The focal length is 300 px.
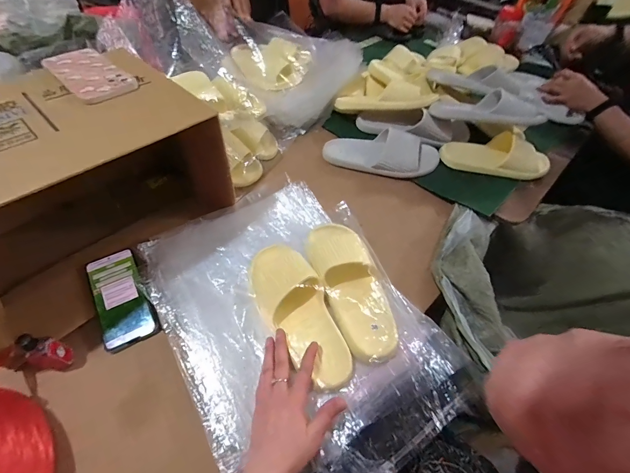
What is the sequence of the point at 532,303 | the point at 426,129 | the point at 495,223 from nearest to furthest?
1. the point at 495,223
2. the point at 426,129
3. the point at 532,303

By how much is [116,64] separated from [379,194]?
0.544 metres

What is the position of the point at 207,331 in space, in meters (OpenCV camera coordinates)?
(-0.161, 0.143, 0.456)

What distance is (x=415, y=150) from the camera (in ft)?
2.371

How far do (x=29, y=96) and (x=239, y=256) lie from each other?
0.377 m

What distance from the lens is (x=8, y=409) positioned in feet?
1.207

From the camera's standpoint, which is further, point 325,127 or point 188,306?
point 325,127

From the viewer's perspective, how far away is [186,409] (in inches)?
16.59

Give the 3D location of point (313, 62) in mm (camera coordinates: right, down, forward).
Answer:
(-4, -520, 906)

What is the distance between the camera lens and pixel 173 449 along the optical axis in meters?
0.397

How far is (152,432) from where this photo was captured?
404mm

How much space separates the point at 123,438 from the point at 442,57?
4.088 feet

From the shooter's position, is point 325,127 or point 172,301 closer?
point 172,301

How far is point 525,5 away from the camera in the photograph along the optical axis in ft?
4.053

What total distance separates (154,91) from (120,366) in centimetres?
40.9

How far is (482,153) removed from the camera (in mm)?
754

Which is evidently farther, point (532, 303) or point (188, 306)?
point (532, 303)

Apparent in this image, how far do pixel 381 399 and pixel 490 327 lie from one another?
225 mm

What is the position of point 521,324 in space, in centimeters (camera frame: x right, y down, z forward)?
(63.4, 27.2, 93.3)

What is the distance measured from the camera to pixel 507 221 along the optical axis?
685 millimetres

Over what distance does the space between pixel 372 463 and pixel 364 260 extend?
27.2cm

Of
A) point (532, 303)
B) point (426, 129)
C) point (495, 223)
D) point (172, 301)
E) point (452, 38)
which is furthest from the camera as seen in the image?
point (452, 38)

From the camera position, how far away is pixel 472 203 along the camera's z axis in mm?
817
